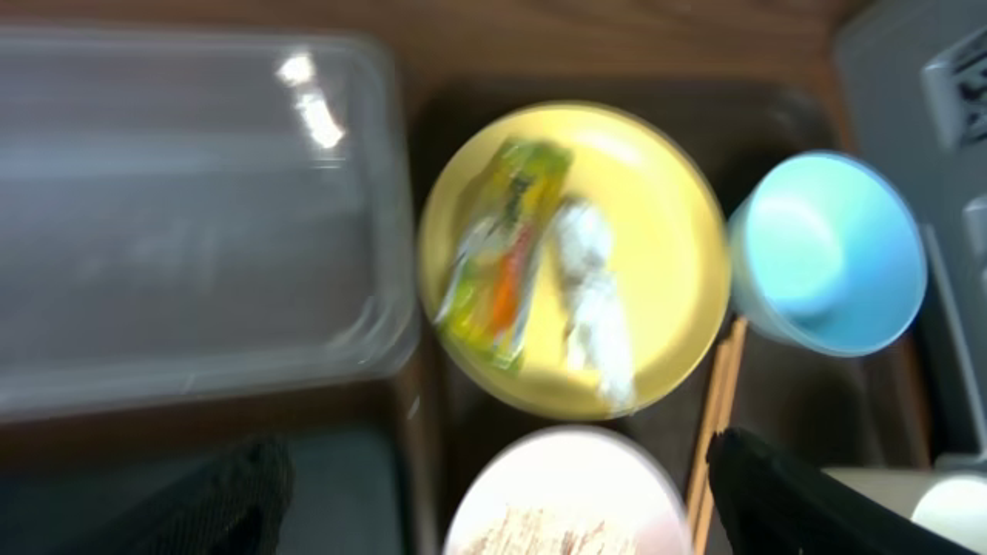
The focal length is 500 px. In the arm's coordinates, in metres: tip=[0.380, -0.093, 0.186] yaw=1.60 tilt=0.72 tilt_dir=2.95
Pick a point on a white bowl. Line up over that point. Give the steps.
White bowl: at (571, 467)
Where the gripper would land: (430, 419)
Gap right in the image ≈ 0.075 m
Gap up in the image ≈ -0.025 m
Image right, in the arm's axes = (cos(yaw), sin(yaw)) = (cos(1.60), sin(1.60)) = (-0.029, 1.000)
Image up, in the arm's axes = (-sin(yaw), cos(yaw)) = (-1.000, -0.029)
Move = gap right × image right + gap up × image up = 0.075 × (-0.029, 1.000) + (-0.025) × (-1.000, -0.029) = (0.023, 0.076) m
New position = tip + move = (0.380, -0.093) + (0.023, 0.076) = (0.403, -0.017) m
Length of the move = √(0.023² + 0.076²) = 0.079 m
Lined up before moving (within 0.02 m)? 0.079 ≥ 0.02, so no
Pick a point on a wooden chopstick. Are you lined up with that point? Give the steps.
Wooden chopstick: at (717, 409)
Where the gripper would land: (430, 419)
Gap right in the image ≈ 0.172 m
Gap up in the image ≈ 0.005 m
Image right, in the arm's axes = (cos(yaw), sin(yaw)) = (cos(1.60), sin(1.60)) = (-0.029, 1.000)
Image up, in the arm's axes = (-sin(yaw), cos(yaw)) = (-1.000, -0.029)
Move = gap right × image right + gap up × image up = 0.172 × (-0.029, 1.000) + 0.005 × (-1.000, -0.029) = (-0.010, 0.172) m
New position = tip + move = (0.380, -0.093) + (-0.010, 0.172) = (0.370, 0.079) m
Length of the move = √((-0.010)² + 0.172²) = 0.172 m
Lined up (within 0.02 m)? 0.172 ≥ 0.02, so no
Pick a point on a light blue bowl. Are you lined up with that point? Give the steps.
Light blue bowl: at (827, 256)
Where the gripper would land: (430, 419)
Gap right in the image ≈ 0.259 m
Gap up in the image ≈ 0.103 m
Image right, in the arm's axes = (cos(yaw), sin(yaw)) = (cos(1.60), sin(1.60)) = (-0.029, 1.000)
Image up, in the arm's axes = (-sin(yaw), cos(yaw)) = (-1.000, -0.029)
Move = gap right × image right + gap up × image up = 0.259 × (-0.029, 1.000) + 0.103 × (-1.000, -0.029) = (-0.111, 0.256) m
New position = tip + move = (0.380, -0.093) + (-0.111, 0.256) = (0.269, 0.163) m
Length of the move = √((-0.111)² + 0.256²) = 0.279 m
Lined up (within 0.02 m)? 0.279 ≥ 0.02, so no
